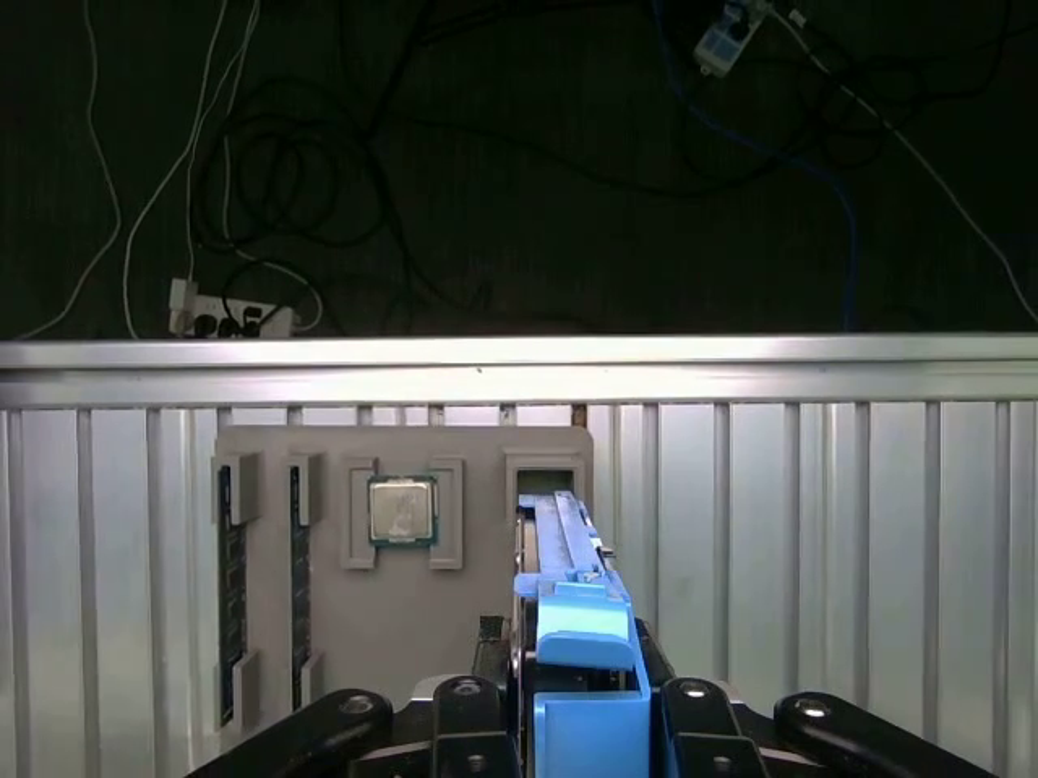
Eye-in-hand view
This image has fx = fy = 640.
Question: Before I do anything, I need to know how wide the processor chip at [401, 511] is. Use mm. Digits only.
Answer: 35

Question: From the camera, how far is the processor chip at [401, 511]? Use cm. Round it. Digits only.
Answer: 34

